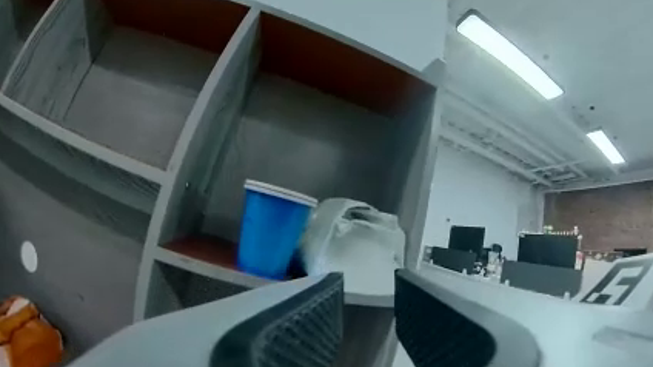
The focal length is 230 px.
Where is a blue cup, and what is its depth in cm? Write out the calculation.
Pixel: (276, 215)
Opposite edges: (242, 223), (298, 240)
Span in pixels = √((298 - 242)² + (240 - 223)²) = 59 px
Physical span ≈ 5.5 cm
Depth = focal length · physical span / span in pixels = 230 · 5.5 / 59 = 21.4 cm
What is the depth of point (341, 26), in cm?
42.3
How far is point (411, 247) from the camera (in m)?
0.25
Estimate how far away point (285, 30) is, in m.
0.26
